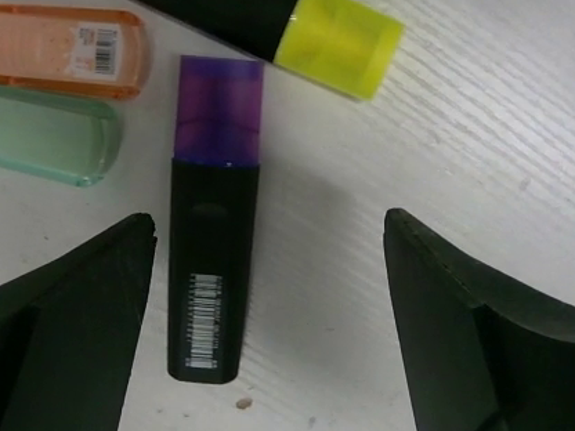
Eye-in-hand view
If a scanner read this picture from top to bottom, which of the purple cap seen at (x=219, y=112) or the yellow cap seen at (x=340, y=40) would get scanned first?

the yellow cap

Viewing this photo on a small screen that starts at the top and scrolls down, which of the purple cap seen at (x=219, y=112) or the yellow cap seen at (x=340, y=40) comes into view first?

the yellow cap

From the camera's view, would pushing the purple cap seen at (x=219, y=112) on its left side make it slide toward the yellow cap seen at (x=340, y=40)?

yes

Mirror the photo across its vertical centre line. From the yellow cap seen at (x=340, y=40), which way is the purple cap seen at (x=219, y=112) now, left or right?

right

